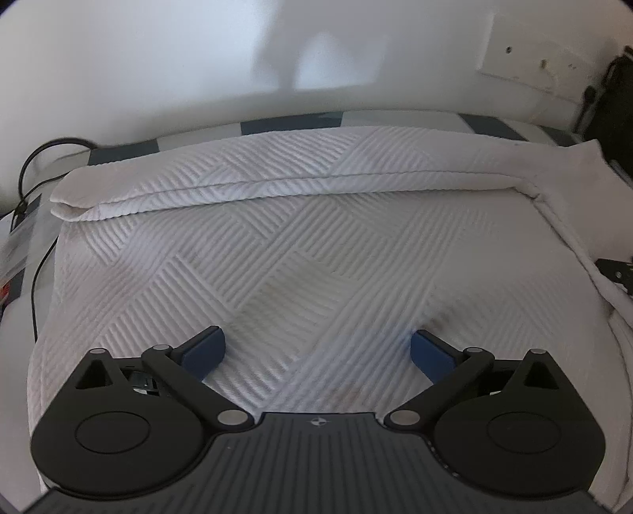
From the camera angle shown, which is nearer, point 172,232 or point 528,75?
point 172,232

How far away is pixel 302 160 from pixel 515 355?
0.219 metres

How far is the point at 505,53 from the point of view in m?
0.251

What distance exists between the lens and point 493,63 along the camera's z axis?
0.865ft

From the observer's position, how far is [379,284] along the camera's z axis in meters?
0.182

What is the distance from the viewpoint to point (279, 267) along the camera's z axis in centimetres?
18.7

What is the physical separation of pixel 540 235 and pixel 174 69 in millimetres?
379

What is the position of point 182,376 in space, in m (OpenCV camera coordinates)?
(-0.041, 0.035, 0.075)

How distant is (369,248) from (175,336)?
0.137m

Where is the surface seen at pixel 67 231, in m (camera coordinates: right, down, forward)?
(-0.232, -0.025, 0.197)

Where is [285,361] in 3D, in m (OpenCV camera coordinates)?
(-0.018, 0.056, 0.153)

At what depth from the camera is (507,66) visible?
0.266 meters

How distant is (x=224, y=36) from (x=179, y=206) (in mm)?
168

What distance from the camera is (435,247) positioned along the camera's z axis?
0.201 meters

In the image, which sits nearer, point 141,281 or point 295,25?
point 141,281

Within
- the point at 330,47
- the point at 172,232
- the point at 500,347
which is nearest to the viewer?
the point at 500,347

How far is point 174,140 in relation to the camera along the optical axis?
264 millimetres

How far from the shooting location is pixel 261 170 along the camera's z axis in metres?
0.230

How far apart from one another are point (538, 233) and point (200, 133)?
347 mm

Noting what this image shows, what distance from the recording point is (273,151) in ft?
0.791

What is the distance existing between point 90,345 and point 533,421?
0.745 ft

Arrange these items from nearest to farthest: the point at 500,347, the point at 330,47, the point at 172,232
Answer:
the point at 500,347
the point at 172,232
the point at 330,47

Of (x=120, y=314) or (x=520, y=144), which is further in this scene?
(x=520, y=144)
